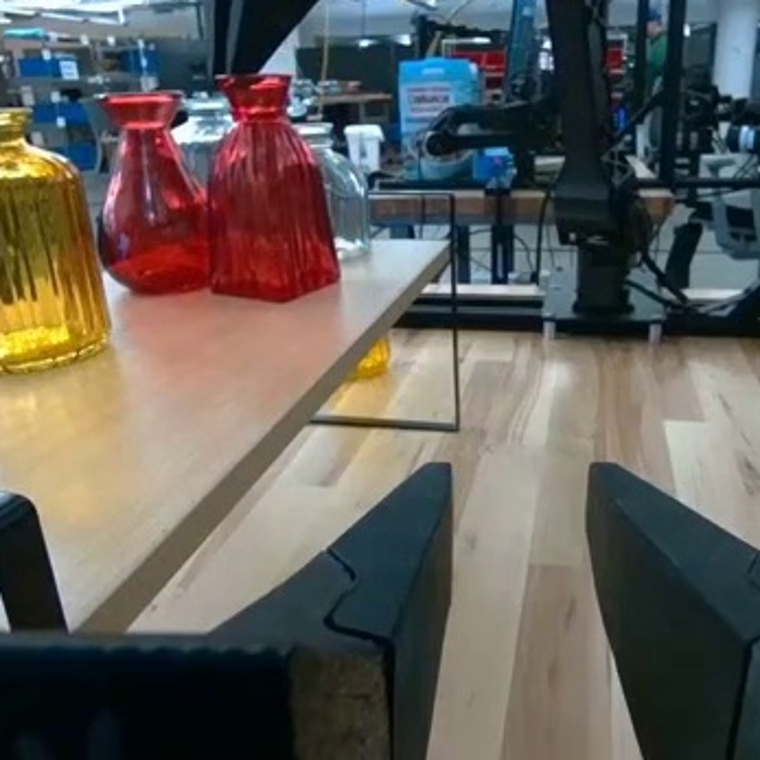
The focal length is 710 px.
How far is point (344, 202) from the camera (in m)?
0.454
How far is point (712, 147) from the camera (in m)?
2.341
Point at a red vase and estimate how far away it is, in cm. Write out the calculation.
Position in the image: (268, 204)
Edge pixels: (268, 74), (275, 299)
Size in pixels = √((275 - 268)² + (299 - 74)²) = 225 px
Physical size ≈ 11.2 cm
Distance from the camera = focal length · physical size / size in pixels = 710 · 11.2 / 225 = 35.3 cm
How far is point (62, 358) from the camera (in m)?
0.281
